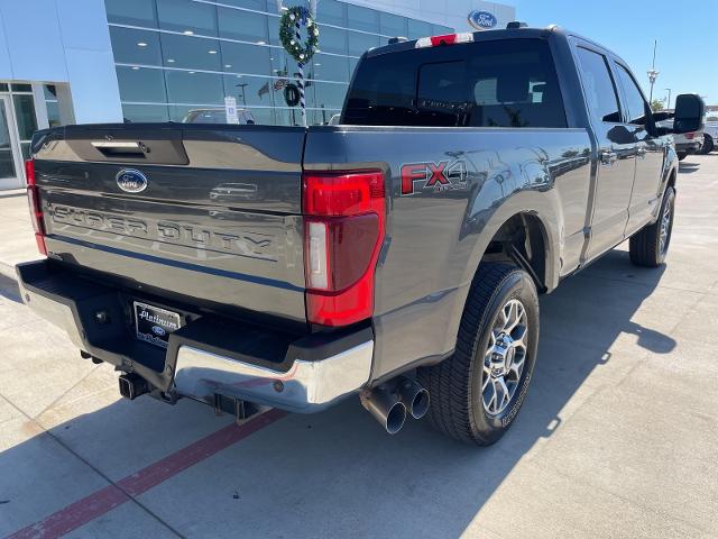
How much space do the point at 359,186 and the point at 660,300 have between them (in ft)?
13.7

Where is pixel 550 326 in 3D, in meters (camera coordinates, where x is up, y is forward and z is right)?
(-0.44, 4.40, 1.48)

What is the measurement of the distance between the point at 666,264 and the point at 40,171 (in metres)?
6.05

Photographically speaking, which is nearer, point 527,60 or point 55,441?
point 55,441

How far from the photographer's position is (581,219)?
346 cm

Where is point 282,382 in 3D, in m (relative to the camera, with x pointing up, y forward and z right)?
(-0.36, 1.83, -0.25)

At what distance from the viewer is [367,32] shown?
23.4m

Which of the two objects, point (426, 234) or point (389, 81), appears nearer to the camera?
point (426, 234)

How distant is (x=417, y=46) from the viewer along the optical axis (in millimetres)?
3971

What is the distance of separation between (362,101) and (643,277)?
3453 mm

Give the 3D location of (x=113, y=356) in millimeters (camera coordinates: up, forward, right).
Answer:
(-373, 2432, -1051)

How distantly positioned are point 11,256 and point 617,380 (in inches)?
253

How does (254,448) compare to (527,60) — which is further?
(527,60)

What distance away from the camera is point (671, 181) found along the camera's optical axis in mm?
5934

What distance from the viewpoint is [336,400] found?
1.88 m

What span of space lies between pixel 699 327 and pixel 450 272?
311 centimetres

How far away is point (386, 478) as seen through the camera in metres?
2.58

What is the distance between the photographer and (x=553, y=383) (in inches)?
136

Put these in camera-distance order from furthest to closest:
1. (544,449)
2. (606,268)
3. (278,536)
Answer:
(606,268)
(544,449)
(278,536)

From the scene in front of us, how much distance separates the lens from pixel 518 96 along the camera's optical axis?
3.62m

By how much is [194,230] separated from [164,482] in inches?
49.5

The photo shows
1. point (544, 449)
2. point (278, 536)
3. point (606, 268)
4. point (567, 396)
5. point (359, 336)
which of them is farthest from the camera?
point (606, 268)

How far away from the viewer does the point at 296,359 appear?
5.87 feet
